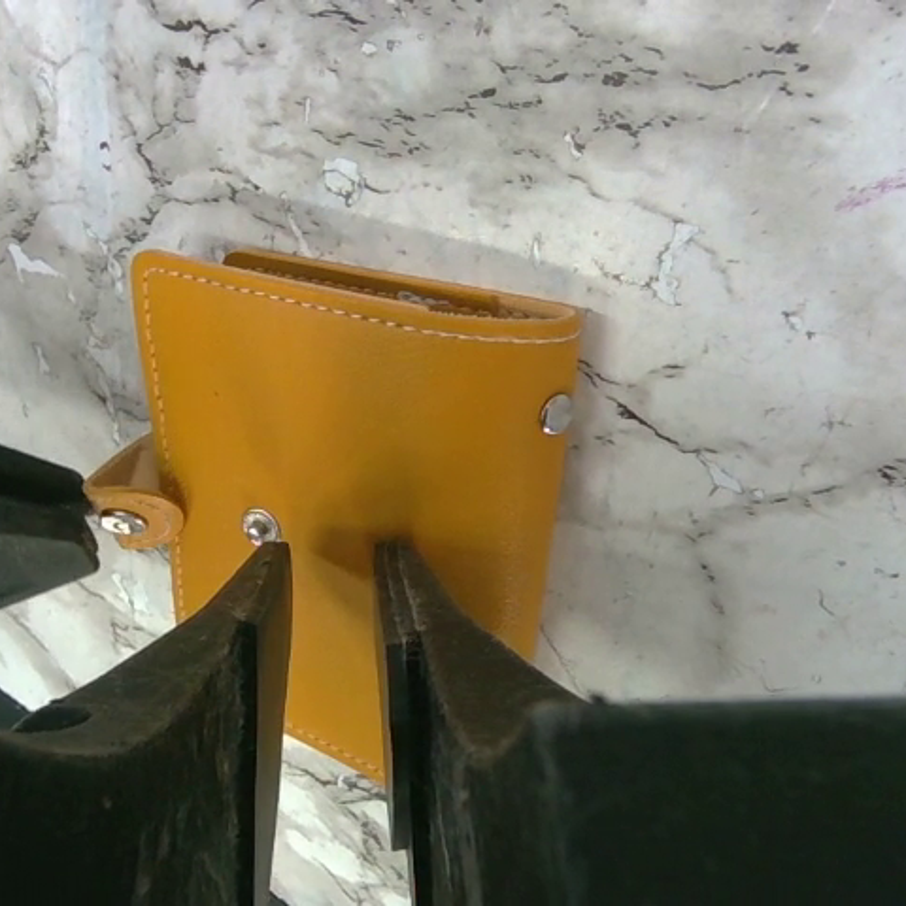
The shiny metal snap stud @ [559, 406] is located 4.9 centimeters from the end effector's fingertips.
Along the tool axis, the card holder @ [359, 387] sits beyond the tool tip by 1.4 centimeters.
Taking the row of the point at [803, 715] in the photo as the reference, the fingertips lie above it.
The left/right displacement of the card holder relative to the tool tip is 0.5 centimeters to the right.
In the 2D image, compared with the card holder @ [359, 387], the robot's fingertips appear lower.
